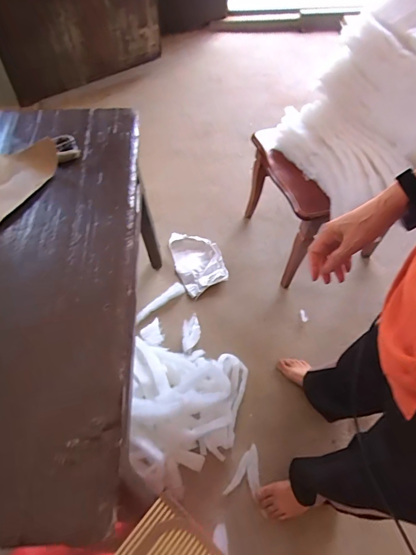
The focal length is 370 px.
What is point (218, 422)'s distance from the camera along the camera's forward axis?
1.063m

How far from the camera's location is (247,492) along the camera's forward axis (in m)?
1.064

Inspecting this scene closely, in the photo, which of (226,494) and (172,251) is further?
(172,251)

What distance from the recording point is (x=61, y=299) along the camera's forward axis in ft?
2.101

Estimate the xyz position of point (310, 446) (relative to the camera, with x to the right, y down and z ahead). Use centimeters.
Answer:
(30.5, 50.2, 114.3)

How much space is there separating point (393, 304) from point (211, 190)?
1.319m

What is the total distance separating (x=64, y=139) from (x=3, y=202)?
204 mm

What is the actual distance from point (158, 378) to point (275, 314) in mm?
532

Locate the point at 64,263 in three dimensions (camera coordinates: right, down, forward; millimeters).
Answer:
(-257, -25, 663)

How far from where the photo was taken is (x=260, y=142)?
123.5 centimetres

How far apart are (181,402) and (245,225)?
2.722 feet

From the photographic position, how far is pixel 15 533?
17.82 inches

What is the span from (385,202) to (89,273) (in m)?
0.484

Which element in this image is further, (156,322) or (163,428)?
(156,322)

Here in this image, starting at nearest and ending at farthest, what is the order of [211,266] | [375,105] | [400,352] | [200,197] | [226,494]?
1. [400,352]
2. [375,105]
3. [226,494]
4. [211,266]
5. [200,197]

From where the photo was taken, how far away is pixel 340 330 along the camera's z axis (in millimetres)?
1370

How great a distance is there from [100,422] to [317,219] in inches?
33.29

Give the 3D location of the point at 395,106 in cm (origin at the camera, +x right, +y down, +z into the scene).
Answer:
(46.3, -42.1, 92.1)

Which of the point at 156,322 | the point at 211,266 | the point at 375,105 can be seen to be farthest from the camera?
the point at 211,266

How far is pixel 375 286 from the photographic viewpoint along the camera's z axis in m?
1.341

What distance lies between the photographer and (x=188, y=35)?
1781 millimetres

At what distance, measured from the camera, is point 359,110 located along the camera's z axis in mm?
987

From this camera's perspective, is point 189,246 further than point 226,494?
Yes
